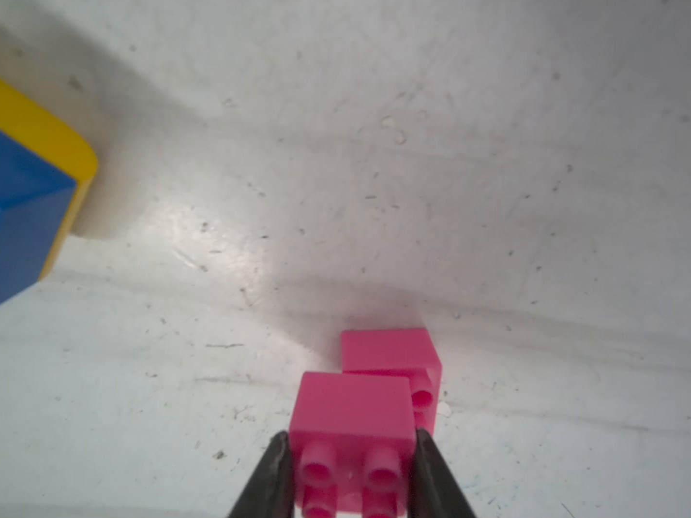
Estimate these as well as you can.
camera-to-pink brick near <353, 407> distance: 80 mm
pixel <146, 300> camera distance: 107 mm
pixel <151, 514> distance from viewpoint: 148 mm
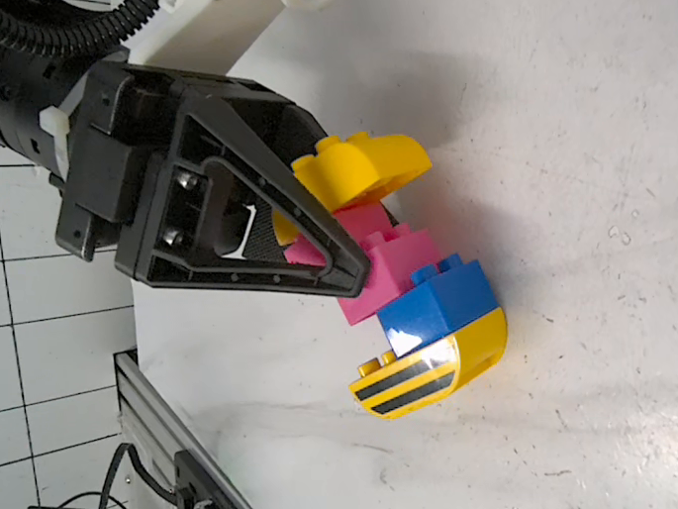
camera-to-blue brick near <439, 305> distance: 237 mm
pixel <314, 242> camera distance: 256 mm
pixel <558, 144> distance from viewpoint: 224 mm
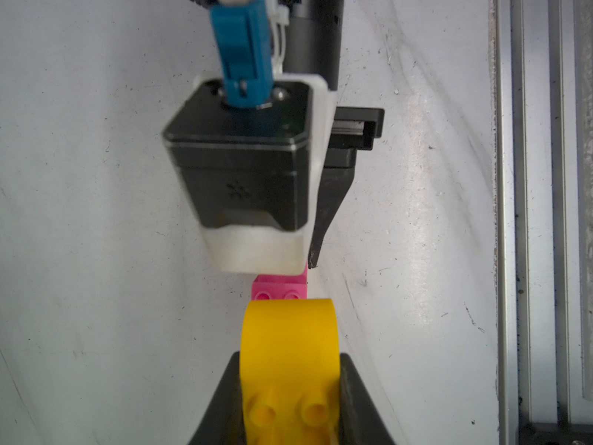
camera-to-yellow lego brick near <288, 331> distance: 84 mm
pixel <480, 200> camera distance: 204 mm
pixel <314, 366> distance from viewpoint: 79 mm
